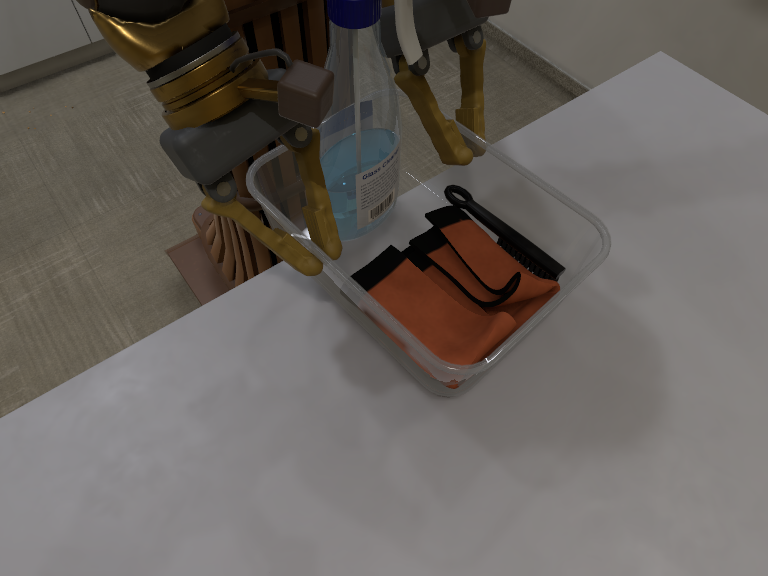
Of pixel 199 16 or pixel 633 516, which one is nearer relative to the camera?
pixel 199 16

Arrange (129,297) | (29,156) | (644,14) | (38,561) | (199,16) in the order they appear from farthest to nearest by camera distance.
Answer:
(29,156), (644,14), (129,297), (38,561), (199,16)

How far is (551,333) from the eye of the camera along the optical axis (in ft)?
1.611

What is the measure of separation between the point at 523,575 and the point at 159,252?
131.9 centimetres

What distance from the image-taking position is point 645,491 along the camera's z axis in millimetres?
417

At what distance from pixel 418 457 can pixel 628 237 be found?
0.312 metres

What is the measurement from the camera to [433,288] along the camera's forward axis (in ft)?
1.440

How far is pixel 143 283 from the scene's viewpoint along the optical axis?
140.9 centimetres

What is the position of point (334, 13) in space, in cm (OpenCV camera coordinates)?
(-3.1, -17.0, 33.8)

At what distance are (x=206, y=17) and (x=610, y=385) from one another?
0.407m

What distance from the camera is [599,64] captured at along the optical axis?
5.492 feet

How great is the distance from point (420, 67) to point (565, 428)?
306 mm

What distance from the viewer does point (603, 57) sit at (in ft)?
5.414

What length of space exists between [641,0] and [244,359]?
1.531 m

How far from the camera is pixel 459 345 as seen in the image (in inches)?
15.64

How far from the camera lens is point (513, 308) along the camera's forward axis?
0.442 m

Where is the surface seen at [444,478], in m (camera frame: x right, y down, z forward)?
(0.047, 0.146, 0.421)

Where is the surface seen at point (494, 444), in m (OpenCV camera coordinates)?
(0.088, 0.125, 0.436)

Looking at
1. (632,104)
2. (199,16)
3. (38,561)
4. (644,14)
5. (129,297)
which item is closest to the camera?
(199,16)

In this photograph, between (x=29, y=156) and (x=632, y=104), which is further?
(x=29, y=156)

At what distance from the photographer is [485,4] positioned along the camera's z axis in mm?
345

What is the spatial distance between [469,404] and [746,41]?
4.456 ft
